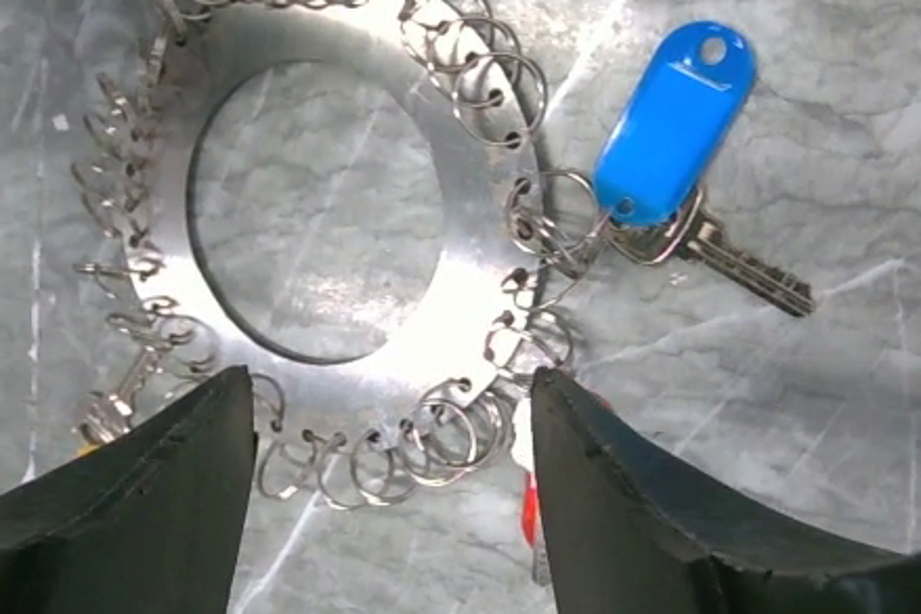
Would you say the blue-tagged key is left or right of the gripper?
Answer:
right
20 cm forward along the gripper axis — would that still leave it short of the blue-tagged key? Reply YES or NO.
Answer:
NO
